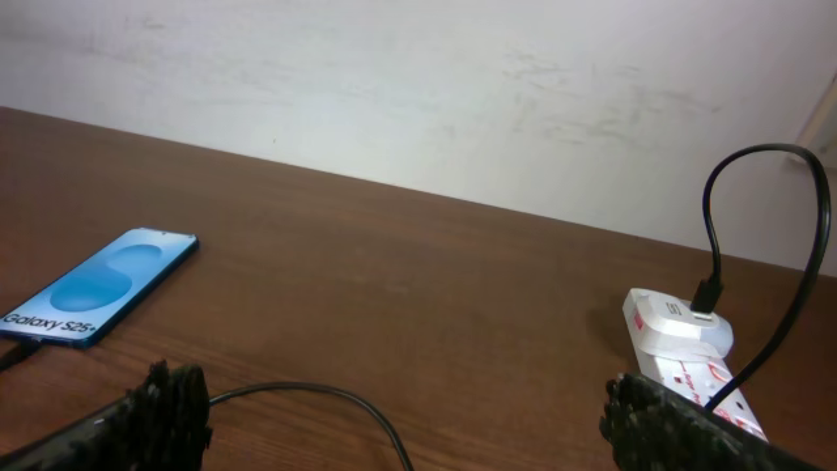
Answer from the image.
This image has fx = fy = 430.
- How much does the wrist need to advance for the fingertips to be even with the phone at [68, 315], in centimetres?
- The phone at [68, 315]: 19.2 centimetres.
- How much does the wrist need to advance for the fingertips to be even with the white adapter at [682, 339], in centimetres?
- The white adapter at [682, 339]: 19.5 centimetres.
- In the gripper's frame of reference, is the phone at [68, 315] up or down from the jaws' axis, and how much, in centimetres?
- Shift 11.9 centimetres down.
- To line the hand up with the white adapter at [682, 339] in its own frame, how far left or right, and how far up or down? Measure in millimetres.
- Shift 207 millimetres right and 140 millimetres down.
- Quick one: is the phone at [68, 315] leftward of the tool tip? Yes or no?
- Yes
